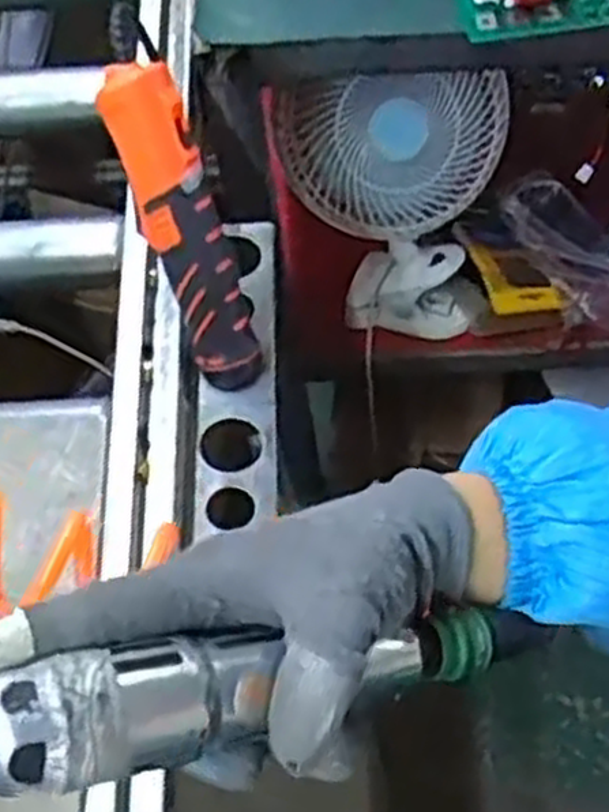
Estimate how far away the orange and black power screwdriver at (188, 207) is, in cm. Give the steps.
Opposite edges: (121, 63), (240, 390)
Actual size across the view ≈ 21.4 cm
Size in pixels = √((240 − 121)² + (390 − 63)²) = 348 px
Focal length ≈ 990 px
Depth = focal length × actual size / size in pixels = 990 × 21.4 / 348 = 60.9 cm
